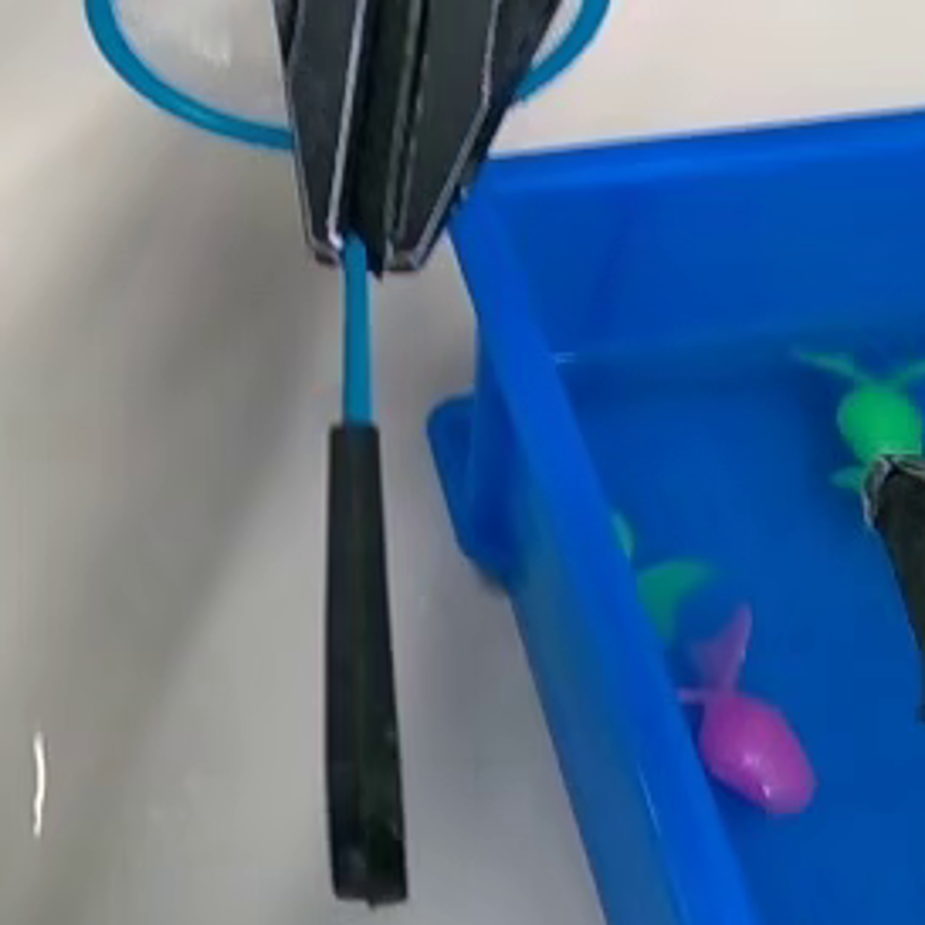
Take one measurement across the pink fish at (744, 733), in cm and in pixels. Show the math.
Real span ≈ 3.4 cm
Opposite edges: (708, 640), (775, 810)
Span in the image = √((775 − 708)² + (810 − 640)²) = 183 px
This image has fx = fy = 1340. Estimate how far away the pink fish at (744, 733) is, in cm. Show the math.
Distance from the camera = focal length × real span / span in the image = 1340 × 3.4 / 183 = 24.9 cm
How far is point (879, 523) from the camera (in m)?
0.103
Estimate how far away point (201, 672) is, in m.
0.277
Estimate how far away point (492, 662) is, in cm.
27.2
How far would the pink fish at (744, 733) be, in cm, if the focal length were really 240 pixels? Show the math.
Distance from the camera = focal length × real span / span in the image = 240 × 3.4 / 183 = 4.5 cm
